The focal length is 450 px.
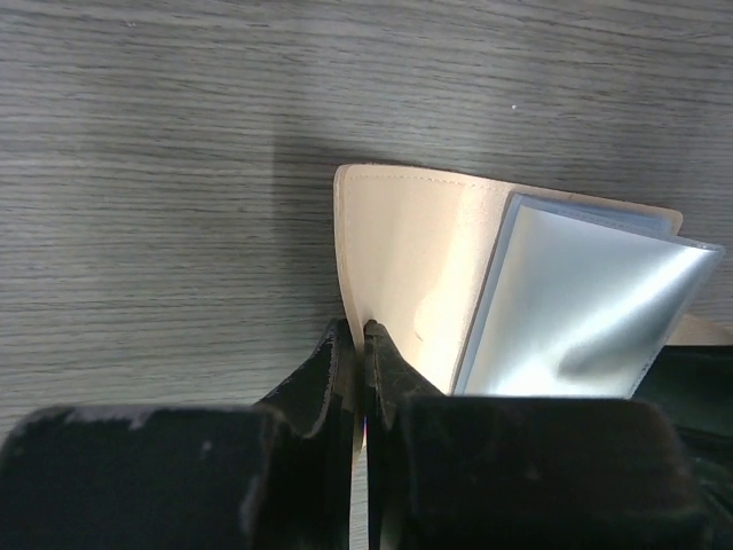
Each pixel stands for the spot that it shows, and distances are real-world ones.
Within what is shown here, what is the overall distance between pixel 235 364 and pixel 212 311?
0.022 metres

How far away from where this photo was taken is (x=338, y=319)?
153mm

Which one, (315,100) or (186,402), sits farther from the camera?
(186,402)

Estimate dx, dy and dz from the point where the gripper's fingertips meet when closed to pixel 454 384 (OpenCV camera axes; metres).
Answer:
(0.038, 0.025, 0.032)

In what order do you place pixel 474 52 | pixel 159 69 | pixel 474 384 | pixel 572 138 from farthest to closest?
pixel 474 384 → pixel 572 138 → pixel 474 52 → pixel 159 69

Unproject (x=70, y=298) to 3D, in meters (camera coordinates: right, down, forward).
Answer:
(-0.087, 0.006, 0.130)

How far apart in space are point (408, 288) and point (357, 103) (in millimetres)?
63

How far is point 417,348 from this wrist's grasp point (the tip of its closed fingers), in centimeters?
3.1

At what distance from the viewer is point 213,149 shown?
0.412ft

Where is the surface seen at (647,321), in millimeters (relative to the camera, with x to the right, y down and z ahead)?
(94, 15, 150)

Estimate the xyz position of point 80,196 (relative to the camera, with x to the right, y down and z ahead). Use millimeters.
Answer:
(-78, -22, 121)

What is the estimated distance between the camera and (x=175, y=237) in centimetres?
13.2

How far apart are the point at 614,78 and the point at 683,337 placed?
10.4cm

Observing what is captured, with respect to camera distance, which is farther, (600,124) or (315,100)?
(600,124)

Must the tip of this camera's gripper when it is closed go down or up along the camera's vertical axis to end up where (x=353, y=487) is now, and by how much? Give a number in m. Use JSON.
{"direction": "down", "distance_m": 0.071}

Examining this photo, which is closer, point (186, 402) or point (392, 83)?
point (392, 83)

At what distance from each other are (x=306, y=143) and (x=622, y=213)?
0.123m

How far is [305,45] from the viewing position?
0.400 ft

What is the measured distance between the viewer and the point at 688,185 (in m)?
0.177

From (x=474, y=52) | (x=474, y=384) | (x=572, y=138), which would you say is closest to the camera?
(x=474, y=52)

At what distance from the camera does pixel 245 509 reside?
3.2cm

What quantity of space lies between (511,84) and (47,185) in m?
0.138

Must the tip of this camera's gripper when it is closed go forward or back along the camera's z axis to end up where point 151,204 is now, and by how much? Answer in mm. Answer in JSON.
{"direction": "back", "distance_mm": 23}

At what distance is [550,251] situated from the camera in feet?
0.509

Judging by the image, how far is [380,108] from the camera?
5.27 inches

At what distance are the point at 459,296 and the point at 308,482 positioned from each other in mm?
123

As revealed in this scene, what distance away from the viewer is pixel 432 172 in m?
0.145
